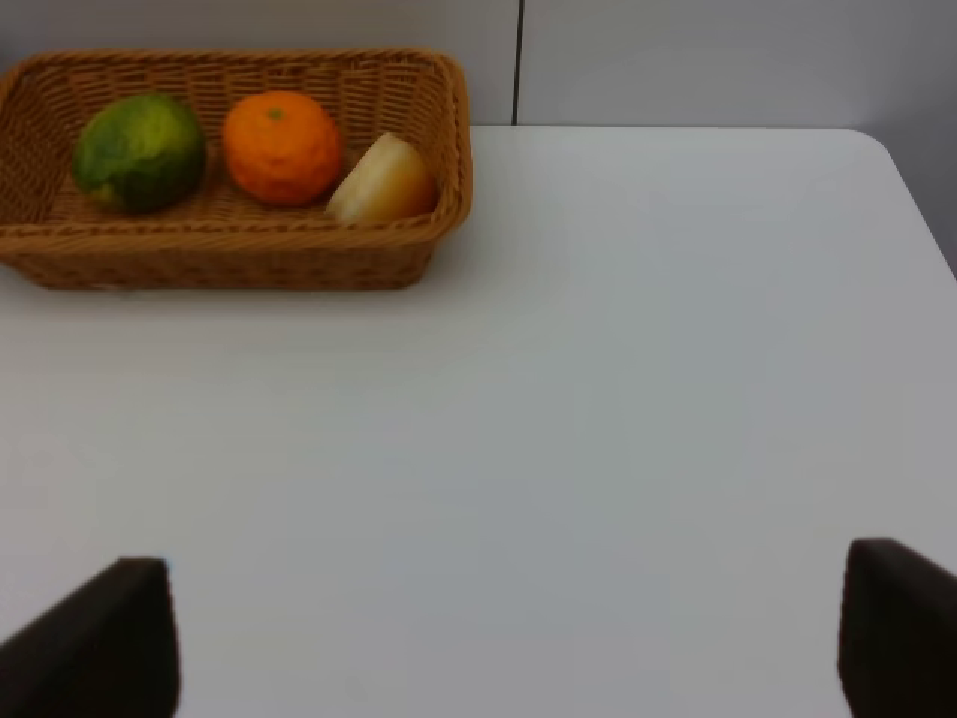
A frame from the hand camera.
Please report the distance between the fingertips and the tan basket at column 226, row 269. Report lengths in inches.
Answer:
About 17.0 inches
